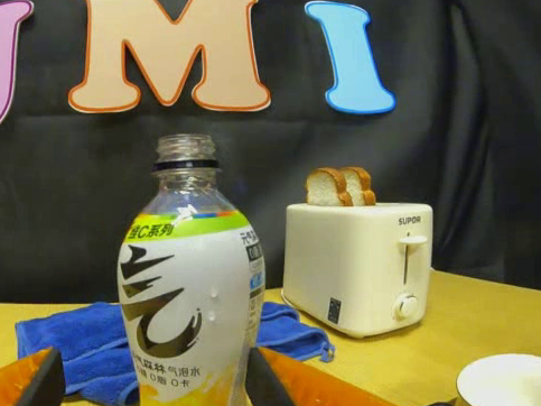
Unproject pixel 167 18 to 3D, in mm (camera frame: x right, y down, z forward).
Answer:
(-153, -362, 525)

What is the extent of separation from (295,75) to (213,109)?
0.19 meters

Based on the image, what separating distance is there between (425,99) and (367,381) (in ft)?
2.37

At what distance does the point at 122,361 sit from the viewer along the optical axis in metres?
0.25

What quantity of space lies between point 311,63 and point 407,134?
0.908 feet

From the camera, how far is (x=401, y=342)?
1.161 ft

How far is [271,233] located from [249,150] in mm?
161

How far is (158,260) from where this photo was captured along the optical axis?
0.12 meters

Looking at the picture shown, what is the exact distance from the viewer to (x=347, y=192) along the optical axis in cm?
42.4

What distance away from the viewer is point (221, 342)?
0.13 meters

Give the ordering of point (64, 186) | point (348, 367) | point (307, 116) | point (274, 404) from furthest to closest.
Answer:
point (307, 116)
point (64, 186)
point (348, 367)
point (274, 404)

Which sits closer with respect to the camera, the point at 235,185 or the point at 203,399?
the point at 203,399

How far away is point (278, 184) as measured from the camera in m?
0.61

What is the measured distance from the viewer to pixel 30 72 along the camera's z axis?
0.44 m

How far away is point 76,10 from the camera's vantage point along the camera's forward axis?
0.46 meters

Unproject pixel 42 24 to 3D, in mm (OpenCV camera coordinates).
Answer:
(-354, -351, 440)

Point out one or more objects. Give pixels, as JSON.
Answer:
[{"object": "water bottle", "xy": [187, 317]}]

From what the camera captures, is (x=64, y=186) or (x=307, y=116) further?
(x=307, y=116)
